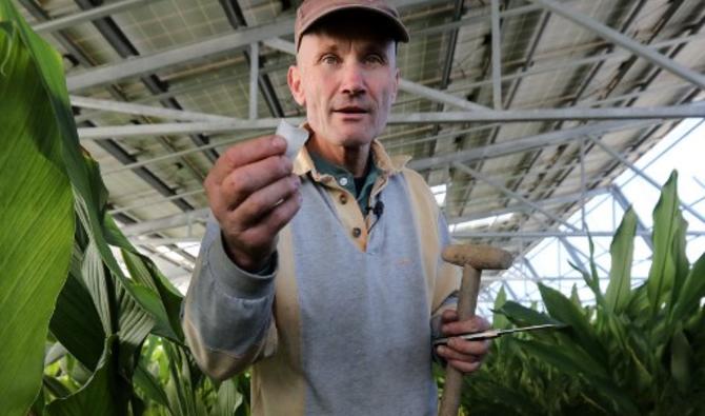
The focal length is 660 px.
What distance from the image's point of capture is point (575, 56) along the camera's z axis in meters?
5.54

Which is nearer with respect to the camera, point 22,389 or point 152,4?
point 22,389

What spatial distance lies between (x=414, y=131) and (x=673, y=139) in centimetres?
465

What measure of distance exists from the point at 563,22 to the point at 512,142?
2374mm

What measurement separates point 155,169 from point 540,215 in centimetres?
864

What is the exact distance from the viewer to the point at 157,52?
147 inches

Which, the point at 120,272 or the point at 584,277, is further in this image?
the point at 584,277

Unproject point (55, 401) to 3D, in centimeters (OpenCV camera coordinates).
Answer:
(-23, 15, 51)

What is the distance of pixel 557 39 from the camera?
5.10 m

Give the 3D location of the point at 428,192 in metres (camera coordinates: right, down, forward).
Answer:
(0.10, -0.02, 0.88)

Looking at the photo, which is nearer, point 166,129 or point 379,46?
point 379,46

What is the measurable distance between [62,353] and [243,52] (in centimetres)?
355

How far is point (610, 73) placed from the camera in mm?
6172

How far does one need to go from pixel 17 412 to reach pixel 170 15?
3.44m

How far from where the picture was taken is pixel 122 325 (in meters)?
0.64

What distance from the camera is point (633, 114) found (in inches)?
160

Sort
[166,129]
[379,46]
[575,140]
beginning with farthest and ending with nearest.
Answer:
1. [575,140]
2. [166,129]
3. [379,46]

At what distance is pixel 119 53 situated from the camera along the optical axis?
377cm

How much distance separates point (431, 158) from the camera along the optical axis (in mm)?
7391

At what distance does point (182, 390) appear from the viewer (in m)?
1.01

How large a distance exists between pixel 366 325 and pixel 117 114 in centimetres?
452

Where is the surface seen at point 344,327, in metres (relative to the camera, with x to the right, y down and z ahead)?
(-0.01, 0.13, 0.71)

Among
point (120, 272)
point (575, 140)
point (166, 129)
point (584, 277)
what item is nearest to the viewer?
point (120, 272)
